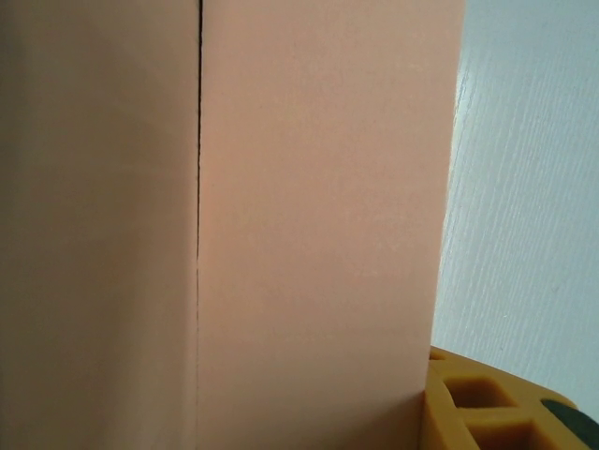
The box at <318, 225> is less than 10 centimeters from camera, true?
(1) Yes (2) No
1
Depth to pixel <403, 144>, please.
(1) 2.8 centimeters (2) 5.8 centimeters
2
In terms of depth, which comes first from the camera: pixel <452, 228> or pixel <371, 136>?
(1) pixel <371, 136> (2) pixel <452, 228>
1
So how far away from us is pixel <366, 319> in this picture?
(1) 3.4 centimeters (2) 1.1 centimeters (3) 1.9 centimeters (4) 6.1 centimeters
4
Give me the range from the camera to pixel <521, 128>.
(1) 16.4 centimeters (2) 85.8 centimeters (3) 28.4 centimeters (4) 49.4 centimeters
1
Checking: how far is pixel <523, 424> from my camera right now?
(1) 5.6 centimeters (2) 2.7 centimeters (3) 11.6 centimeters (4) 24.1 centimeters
1
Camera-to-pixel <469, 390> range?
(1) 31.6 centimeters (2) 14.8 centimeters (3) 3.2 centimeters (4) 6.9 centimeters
4
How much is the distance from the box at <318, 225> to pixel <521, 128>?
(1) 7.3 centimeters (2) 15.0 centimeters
2
